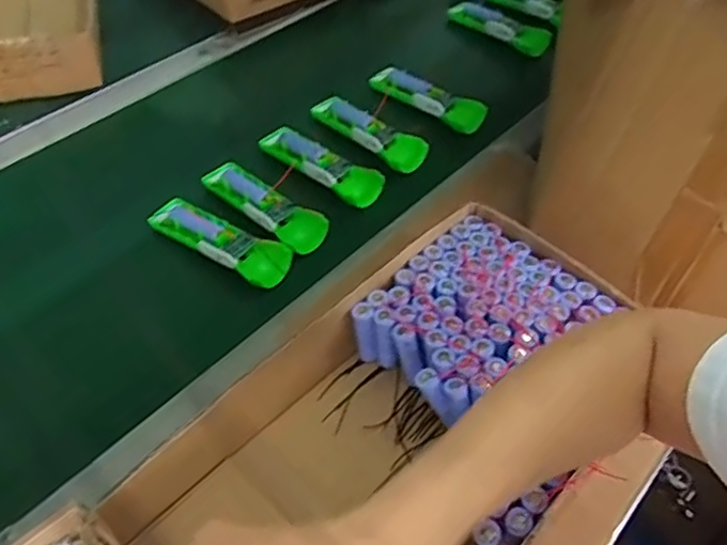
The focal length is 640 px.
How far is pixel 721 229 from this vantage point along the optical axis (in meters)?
0.514

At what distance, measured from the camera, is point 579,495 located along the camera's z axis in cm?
49.2

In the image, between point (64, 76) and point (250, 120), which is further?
point (250, 120)

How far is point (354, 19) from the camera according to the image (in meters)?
1.041

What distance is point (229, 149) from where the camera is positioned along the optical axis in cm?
114.6

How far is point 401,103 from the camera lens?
79.5cm

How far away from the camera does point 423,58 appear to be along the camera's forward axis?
3.560 ft

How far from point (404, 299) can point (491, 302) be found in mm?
71

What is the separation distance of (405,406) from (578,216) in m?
0.259

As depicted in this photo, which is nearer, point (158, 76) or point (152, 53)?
point (158, 76)

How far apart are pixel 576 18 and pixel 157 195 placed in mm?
838

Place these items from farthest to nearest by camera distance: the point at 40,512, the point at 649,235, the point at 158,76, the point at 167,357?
the point at 167,357
the point at 158,76
the point at 649,235
the point at 40,512

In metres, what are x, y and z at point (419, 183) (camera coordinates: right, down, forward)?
(0.066, -0.105, 0.752)

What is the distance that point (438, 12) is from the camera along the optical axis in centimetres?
105.7

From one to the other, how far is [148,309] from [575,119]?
87.8cm

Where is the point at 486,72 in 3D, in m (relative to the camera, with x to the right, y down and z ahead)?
(0.190, -0.308, 0.978)

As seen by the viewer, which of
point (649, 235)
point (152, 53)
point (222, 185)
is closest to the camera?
point (649, 235)

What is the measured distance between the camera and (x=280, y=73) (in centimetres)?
107.4

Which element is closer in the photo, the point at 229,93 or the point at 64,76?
the point at 64,76

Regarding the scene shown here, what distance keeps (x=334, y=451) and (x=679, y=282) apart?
343mm

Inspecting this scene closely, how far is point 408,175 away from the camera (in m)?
0.718

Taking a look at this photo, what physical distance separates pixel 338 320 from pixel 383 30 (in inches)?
27.50

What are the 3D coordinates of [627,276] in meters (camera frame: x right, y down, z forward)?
(0.255, 0.004, 0.616)
